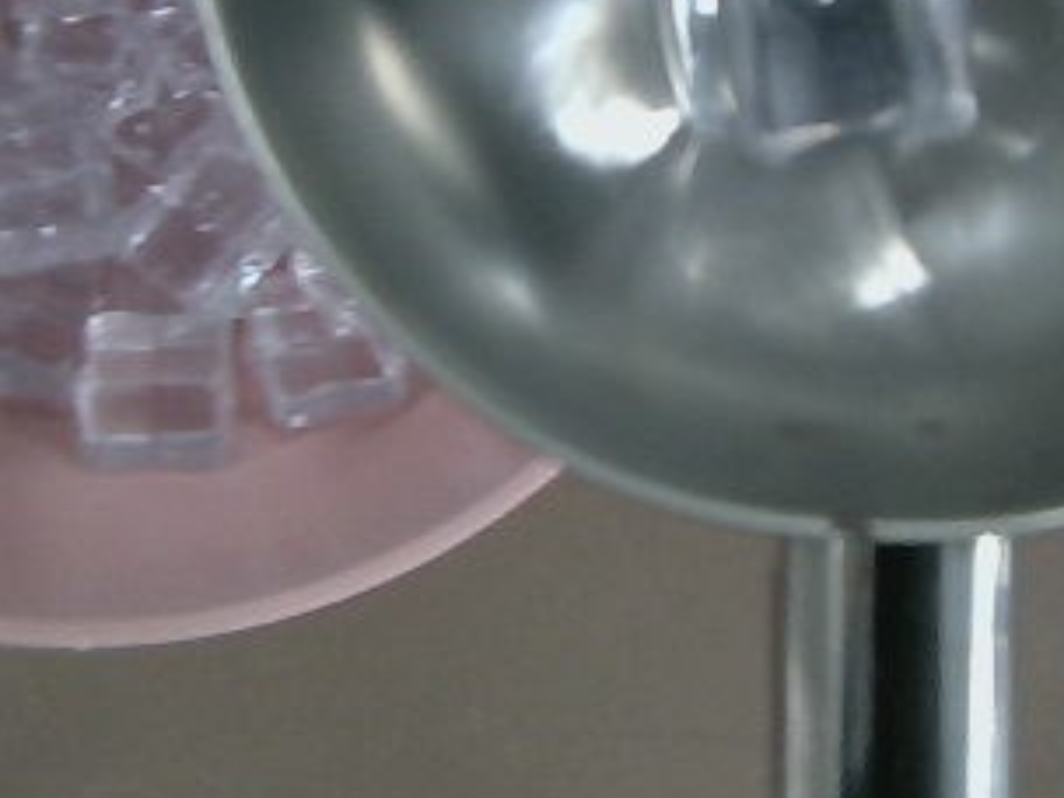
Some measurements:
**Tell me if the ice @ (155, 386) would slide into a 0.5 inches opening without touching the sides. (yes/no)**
No.

